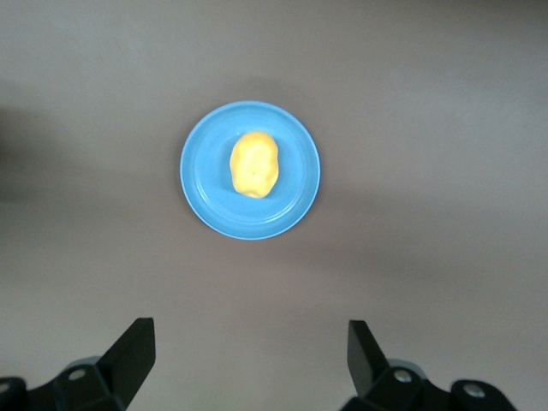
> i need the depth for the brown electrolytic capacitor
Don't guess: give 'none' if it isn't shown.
none
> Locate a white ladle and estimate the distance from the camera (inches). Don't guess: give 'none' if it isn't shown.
none
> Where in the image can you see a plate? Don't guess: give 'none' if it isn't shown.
(205,187)
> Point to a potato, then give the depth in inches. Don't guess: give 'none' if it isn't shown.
(254,164), 17.3 inches
